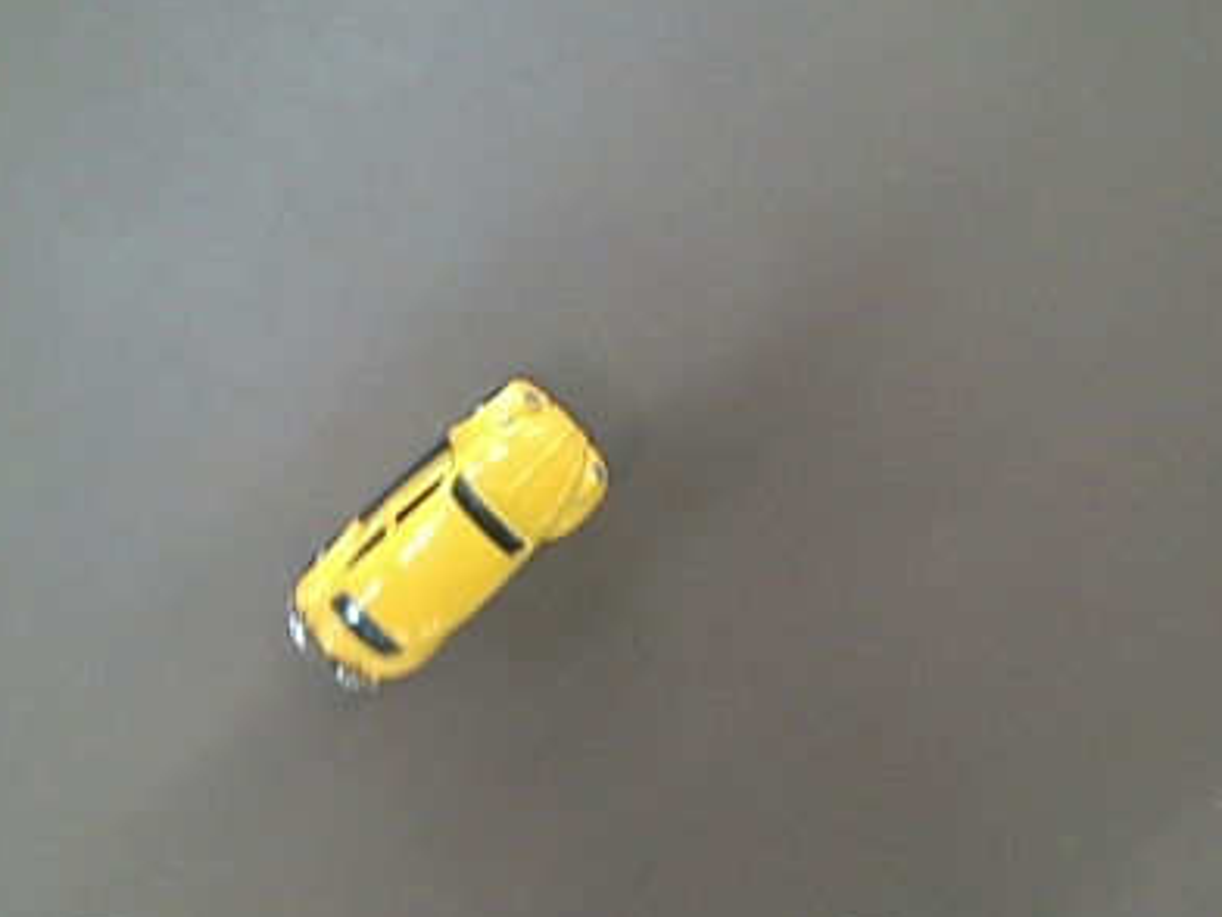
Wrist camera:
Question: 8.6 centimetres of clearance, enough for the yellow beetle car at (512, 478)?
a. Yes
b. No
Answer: a

